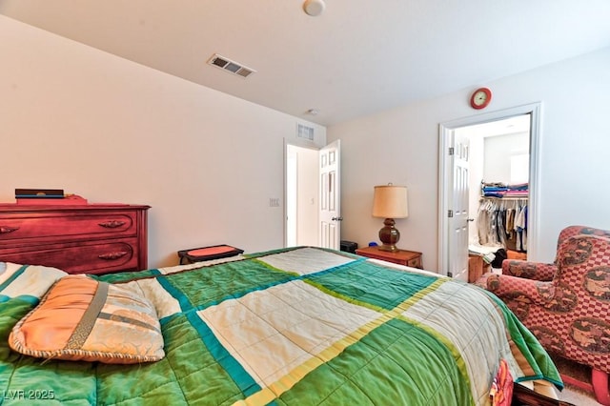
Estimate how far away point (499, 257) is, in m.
3.994
